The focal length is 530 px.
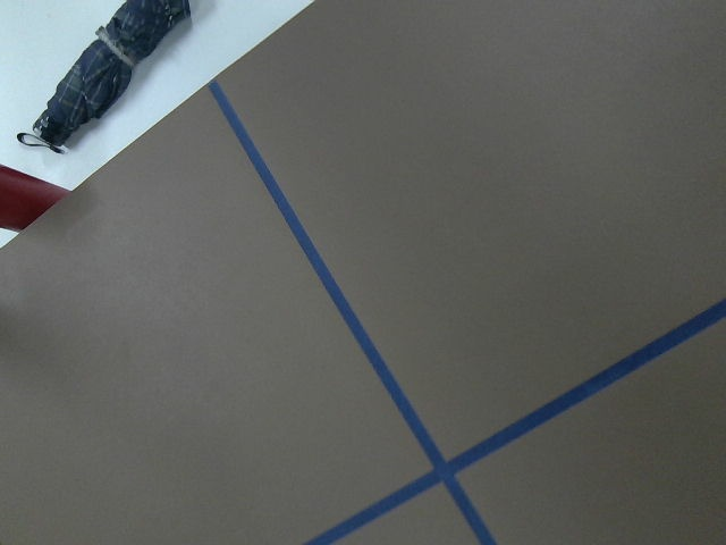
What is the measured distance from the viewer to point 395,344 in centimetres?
40.3

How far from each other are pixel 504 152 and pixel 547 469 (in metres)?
0.230

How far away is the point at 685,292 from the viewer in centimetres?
35.1

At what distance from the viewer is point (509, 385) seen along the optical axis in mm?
374

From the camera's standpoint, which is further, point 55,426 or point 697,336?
point 55,426

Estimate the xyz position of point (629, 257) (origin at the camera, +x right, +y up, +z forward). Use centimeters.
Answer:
(18.4, 1.3, 36.5)

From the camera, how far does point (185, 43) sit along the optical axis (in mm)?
606

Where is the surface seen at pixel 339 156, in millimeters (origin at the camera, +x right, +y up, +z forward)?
(-20, 100, 441)

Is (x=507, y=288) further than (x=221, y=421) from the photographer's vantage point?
No

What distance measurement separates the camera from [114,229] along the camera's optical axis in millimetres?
496

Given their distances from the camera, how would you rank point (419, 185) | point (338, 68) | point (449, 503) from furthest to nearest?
point (338, 68) > point (419, 185) > point (449, 503)

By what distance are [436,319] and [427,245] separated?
57 mm

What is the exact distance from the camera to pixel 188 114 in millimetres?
493

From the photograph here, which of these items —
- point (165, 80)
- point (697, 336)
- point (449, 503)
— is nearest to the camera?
point (697, 336)

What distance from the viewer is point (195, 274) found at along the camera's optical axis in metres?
0.463

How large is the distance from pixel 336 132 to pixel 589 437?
0.303 metres

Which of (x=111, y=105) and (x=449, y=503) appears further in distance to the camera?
(x=111, y=105)

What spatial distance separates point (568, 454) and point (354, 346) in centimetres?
16.9

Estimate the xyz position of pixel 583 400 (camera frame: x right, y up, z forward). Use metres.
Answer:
(0.150, -0.085, 0.359)

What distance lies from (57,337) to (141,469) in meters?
0.153

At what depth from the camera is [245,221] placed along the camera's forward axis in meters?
0.457

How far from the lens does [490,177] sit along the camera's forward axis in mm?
402

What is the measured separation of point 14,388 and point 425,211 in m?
0.422
